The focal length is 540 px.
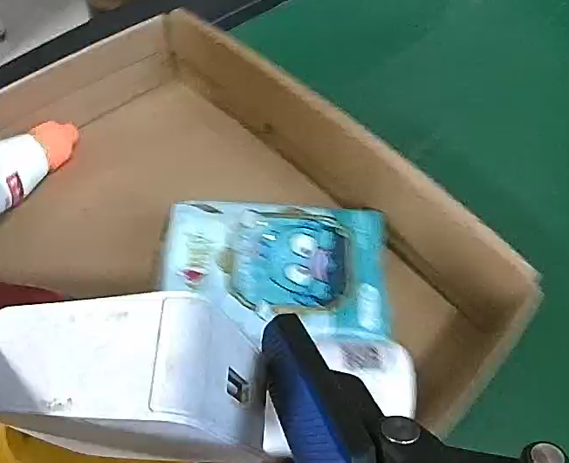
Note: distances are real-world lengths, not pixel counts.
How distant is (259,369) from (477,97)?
0.727 ft

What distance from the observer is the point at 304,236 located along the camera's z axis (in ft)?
0.593

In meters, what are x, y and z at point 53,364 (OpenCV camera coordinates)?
(-0.040, 0.024, 0.087)

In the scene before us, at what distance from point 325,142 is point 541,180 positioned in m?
0.116

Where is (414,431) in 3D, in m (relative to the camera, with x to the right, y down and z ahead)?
(0.023, 0.032, 0.083)

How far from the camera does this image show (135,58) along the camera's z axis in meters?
0.243

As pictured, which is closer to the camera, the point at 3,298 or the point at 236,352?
the point at 236,352

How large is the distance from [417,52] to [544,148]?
9.2 cm

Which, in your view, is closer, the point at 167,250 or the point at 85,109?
the point at 167,250

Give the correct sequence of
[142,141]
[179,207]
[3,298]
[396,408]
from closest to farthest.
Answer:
[396,408] → [3,298] → [179,207] → [142,141]

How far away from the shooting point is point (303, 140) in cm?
21.7

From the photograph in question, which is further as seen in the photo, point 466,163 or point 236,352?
point 466,163

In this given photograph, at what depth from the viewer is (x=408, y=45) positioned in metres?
0.296

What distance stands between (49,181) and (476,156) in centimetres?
19.9

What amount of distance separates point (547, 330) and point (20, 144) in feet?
0.754

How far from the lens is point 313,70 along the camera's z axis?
277 mm

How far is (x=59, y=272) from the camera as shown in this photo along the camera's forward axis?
19.1cm

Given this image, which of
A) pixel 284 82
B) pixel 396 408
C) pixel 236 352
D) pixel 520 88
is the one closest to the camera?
pixel 236 352

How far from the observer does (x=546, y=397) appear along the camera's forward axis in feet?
0.582

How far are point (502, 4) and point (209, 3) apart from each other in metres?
0.208

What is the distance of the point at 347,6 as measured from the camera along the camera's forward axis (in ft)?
1.051

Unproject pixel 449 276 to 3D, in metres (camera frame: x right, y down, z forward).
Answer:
(0.060, 0.017, 0.187)

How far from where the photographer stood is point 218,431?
0.087 metres
